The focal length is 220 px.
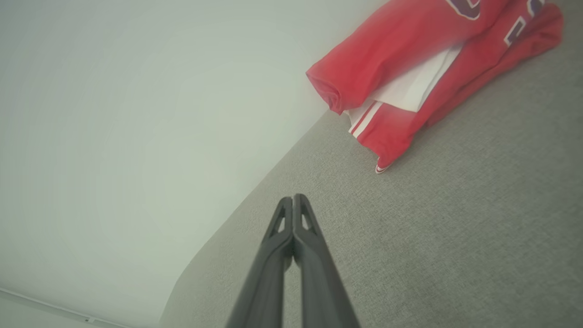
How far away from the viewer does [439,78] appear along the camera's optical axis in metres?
0.209

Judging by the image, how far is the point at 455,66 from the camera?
0.207m

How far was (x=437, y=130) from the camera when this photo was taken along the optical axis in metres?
0.228

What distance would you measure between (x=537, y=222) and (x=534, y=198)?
17mm

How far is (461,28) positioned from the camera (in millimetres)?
198

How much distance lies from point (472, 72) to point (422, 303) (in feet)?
0.688

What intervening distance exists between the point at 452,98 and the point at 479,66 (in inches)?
1.32

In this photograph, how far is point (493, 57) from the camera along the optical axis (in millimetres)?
194

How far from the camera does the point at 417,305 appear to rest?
0.162m

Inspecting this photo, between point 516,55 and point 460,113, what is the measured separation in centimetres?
6.3

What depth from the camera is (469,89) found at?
216mm

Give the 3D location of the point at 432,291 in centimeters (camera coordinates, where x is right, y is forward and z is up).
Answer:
(10.3, 15.9, -8.1)

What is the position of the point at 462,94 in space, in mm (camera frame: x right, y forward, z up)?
(172, 220, 86)

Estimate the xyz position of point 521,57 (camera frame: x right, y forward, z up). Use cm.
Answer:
(20.5, 18.8, 11.0)

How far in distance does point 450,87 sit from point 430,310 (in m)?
0.197

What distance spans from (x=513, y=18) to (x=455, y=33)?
0.044 m

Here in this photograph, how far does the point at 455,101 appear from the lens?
22.5 cm

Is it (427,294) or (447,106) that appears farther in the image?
(447,106)

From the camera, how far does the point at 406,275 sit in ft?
0.583
